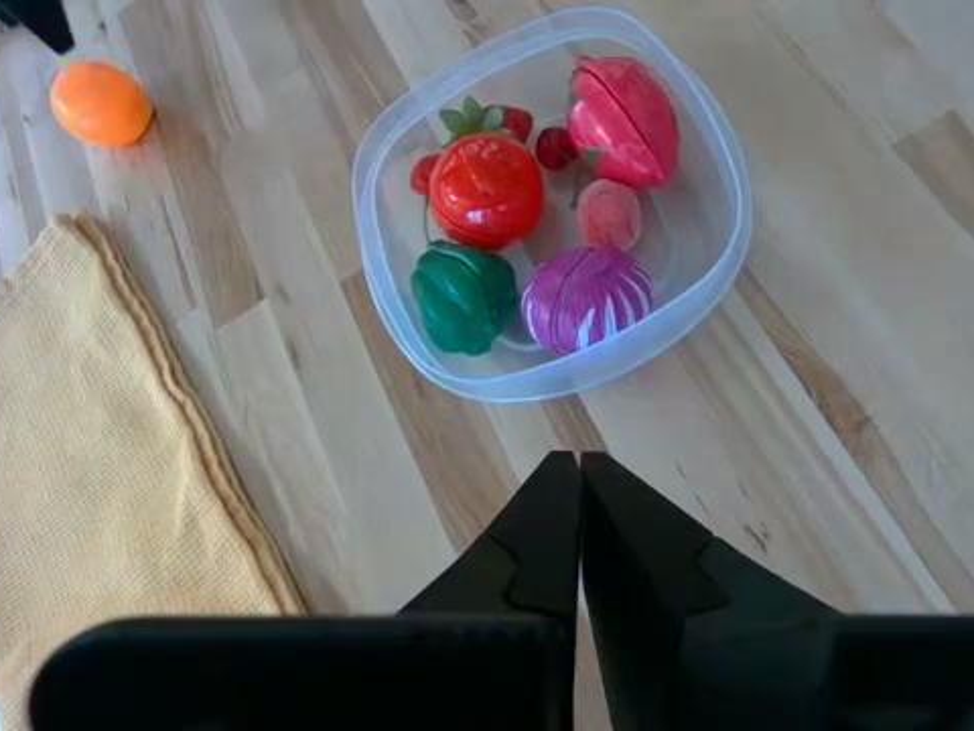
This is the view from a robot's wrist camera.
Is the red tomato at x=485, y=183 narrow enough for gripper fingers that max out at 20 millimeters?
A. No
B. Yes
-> A.
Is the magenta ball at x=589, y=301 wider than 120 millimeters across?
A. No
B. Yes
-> A.
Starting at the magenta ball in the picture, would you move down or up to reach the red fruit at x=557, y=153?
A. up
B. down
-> A.
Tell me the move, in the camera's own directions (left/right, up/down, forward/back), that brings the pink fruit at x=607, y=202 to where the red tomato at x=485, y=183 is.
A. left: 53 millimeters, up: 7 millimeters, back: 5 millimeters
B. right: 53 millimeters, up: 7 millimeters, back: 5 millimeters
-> A.
